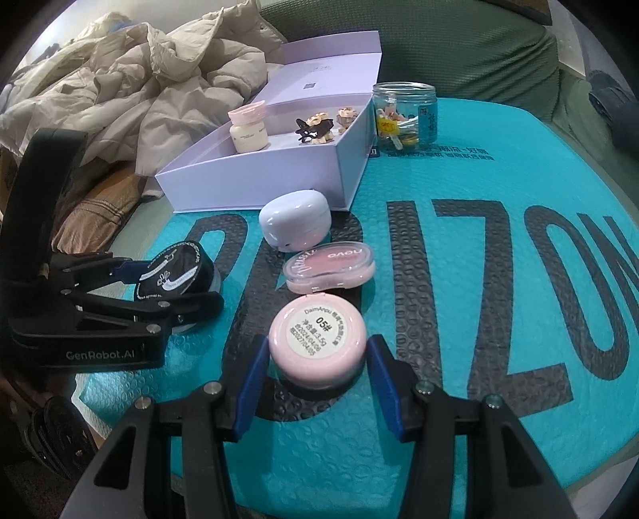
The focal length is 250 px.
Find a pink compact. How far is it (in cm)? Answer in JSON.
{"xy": [340, 264], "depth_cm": 13.4}
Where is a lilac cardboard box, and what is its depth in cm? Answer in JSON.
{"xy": [320, 78], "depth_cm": 32.2}
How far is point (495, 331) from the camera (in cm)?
11.1
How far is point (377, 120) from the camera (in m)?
0.242
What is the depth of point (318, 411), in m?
0.108
